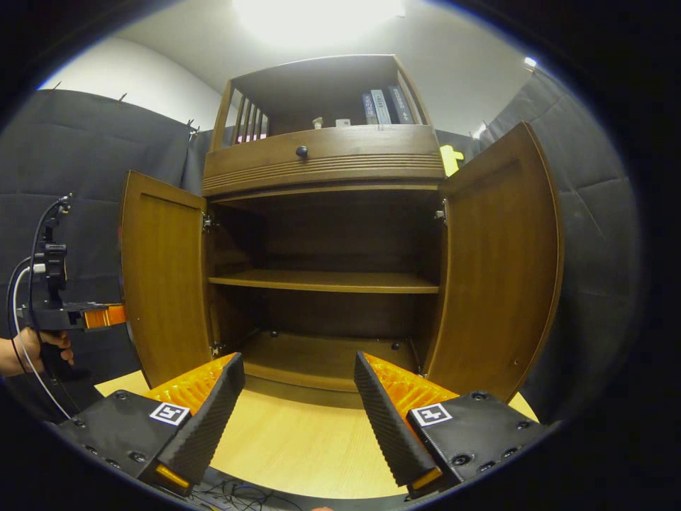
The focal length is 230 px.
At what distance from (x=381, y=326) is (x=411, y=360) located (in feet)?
0.741

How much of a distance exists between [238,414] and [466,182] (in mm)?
738

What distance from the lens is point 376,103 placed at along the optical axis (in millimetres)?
577

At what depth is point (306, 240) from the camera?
2.707ft

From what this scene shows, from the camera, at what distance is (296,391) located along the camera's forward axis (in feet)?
1.796

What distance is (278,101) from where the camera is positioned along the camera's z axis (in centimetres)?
72.0

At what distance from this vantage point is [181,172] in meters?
1.055

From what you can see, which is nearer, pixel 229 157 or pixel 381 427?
pixel 381 427

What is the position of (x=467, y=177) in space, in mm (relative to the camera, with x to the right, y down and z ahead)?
(201, -134, 298)

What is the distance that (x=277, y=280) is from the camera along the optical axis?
508 millimetres

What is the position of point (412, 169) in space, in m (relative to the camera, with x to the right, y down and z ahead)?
(0.150, -0.193, 0.415)

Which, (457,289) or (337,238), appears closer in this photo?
(457,289)

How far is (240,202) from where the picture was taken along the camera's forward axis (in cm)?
54.8

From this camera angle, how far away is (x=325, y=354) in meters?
0.662

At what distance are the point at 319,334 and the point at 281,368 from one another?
31.2 cm

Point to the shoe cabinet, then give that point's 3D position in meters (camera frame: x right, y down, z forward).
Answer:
(328,170), at (-0.019, -0.199, 0.445)

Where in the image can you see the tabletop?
(300,453)

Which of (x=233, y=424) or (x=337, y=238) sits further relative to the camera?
(x=337, y=238)

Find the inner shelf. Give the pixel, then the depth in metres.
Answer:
[328,282], 0.490 metres

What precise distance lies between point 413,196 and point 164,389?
540mm
